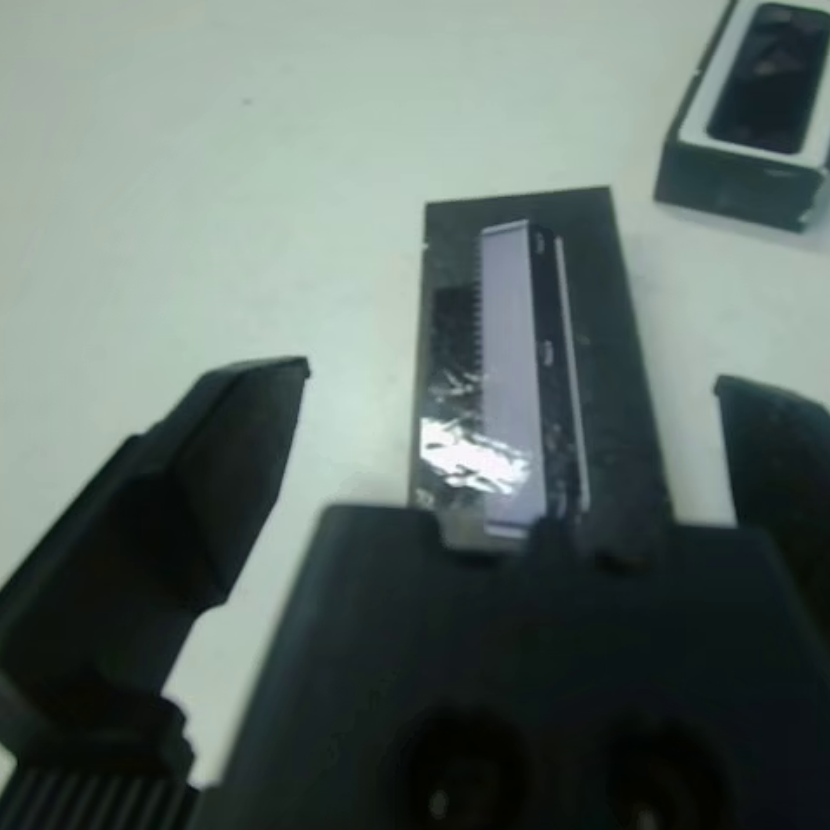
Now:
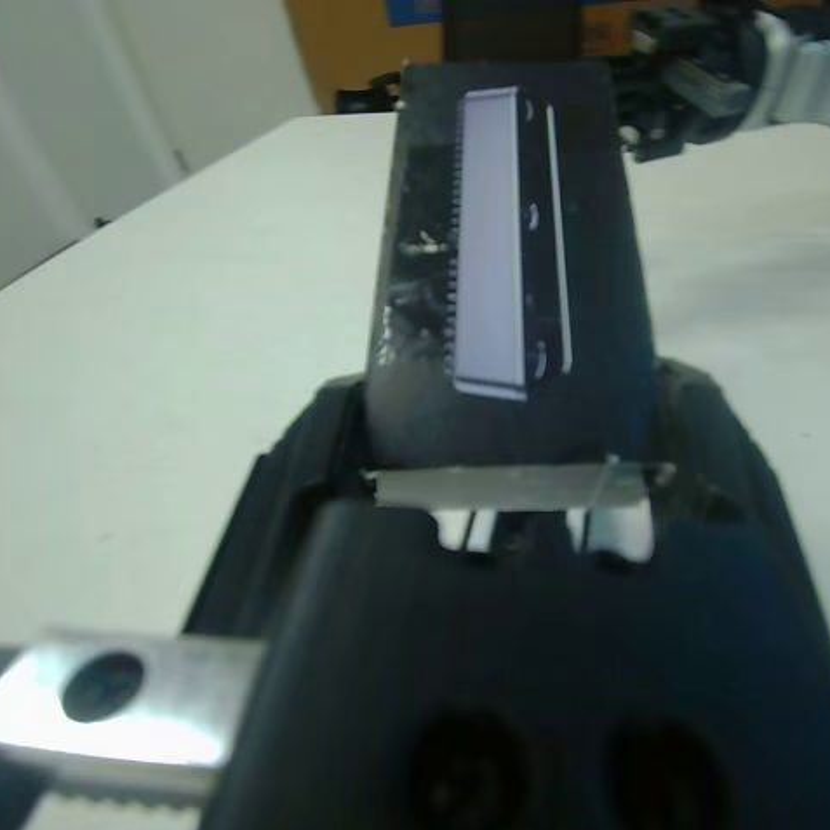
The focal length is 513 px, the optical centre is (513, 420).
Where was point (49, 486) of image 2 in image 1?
[186, 64]
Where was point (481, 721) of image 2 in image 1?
on the gripper
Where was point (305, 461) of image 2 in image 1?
on the gripper
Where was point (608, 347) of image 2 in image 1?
moved
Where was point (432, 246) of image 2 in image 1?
moved
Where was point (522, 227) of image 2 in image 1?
moved
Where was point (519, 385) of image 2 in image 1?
moved
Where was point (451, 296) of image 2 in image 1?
moved
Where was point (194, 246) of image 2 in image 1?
out of view
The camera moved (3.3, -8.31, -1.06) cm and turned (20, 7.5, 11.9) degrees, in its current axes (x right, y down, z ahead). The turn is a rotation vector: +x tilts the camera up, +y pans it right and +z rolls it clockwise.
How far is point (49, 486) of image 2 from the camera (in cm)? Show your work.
Same point in image 1: (186, 64)
Lens distortion: small
Without the rotation = (186, 64) rotated by (-20, -7.5, -11.9) degrees = (92, 336)
Shift in y = 336 - 486 = -150 px
Pixels from centre = 336 - 420 = -84 px
Depth = (focal length * move down - pixels from centre * move ahead) / shift = (513 * (-8.31) - (-84) * (-1.06)) / (-150) = (-4263.03 - 89.04) / (-150) = -4352.07 / (-150) = 29.0 cm
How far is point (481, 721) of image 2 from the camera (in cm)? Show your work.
Same point in image 1: it moves with the camera, so can't triangulate
Estimated depth ≈ 4.1 cm
